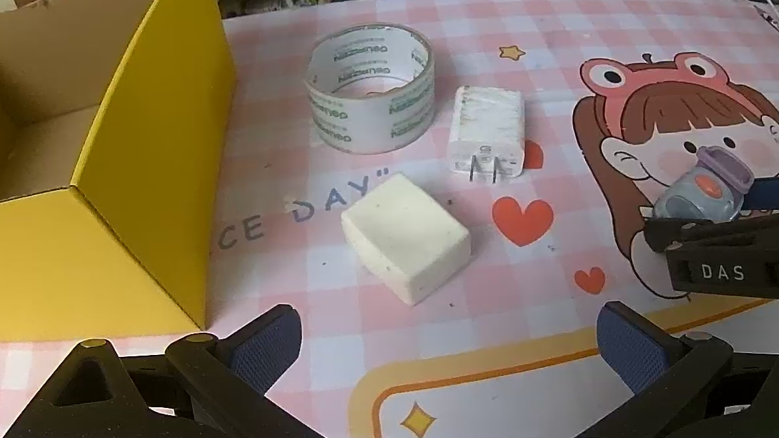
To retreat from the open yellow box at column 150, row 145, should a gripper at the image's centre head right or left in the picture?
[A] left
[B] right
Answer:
[B] right
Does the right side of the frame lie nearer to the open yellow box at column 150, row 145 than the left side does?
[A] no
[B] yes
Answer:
[A] no
